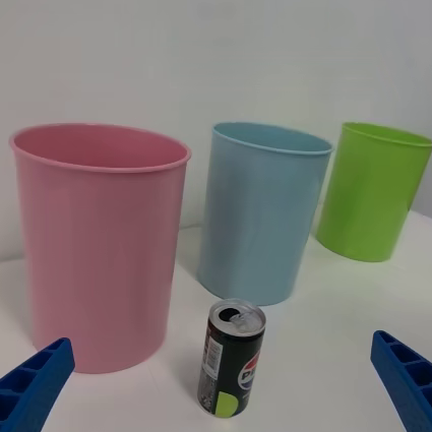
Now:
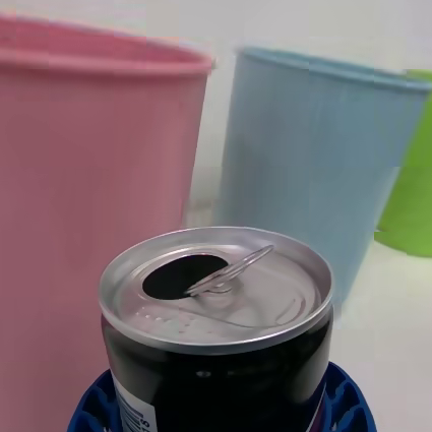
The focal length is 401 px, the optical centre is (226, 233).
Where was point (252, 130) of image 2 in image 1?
[221, 178]
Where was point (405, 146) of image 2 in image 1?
[315, 187]
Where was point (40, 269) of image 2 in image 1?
[111, 252]
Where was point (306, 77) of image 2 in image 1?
[249, 150]
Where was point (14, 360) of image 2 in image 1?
[95, 297]
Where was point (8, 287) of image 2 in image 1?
[97, 260]
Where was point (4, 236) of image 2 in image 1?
[98, 237]
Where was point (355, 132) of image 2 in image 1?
[279, 180]
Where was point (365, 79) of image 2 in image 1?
[281, 151]
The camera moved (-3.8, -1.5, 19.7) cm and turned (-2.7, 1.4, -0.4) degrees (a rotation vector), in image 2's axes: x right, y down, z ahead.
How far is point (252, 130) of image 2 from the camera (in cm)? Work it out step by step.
Same point in image 1: (221, 178)
Lens distortion: small
Corrected for the turn = (221, 178) rotated by (2.7, -1.4, 0.4) degrees = (212, 159)
Parallax in x = 212 − 252 = -40 px
Pixels from centre = 212 − 226 = -14 px
Depth = (focal length × move right − pixels from centre × move ahead) / parallax = (401 × (-3.8) − (-14) × 19.7) / (-40) = (-1523.8 − (-275.8)) / (-40) = -1248 / (-40) = 31.2 cm
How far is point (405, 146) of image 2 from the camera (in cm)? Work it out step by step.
Same point in image 1: (315, 187)
Lens distortion: small
Corrected for the turn = (315, 187) rotated by (2.7, -1.4, 0.4) degrees = (306, 169)
Parallax in x = 306 − 405 = -99 px
Pixels from centre = 306 − 226 = 80 px
Depth = (focal length × move right − pixels from centre × move ahead) / parallax = (401 × (-3.8) − 80 × 19.7) / (-99) = (-1523.8 − 1576) / (-99) = -3099.8 / (-99) = 31.3 cm
